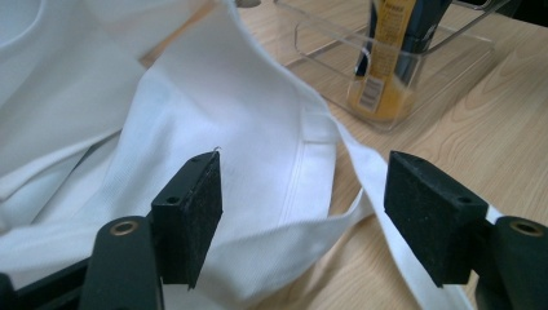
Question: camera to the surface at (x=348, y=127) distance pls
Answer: 25.8 centimetres

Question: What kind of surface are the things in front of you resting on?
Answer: A light wood-grain tabletop

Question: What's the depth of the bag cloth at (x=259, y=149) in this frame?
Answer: 20.9 centimetres

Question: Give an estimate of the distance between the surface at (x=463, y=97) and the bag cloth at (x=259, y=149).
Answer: 23.0 centimetres

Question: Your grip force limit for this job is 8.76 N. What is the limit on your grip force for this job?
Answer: My grip force limit is 8.76 N.

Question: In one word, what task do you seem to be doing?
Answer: Bagging

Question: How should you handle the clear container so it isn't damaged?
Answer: Grip it gently, without squeezing hard

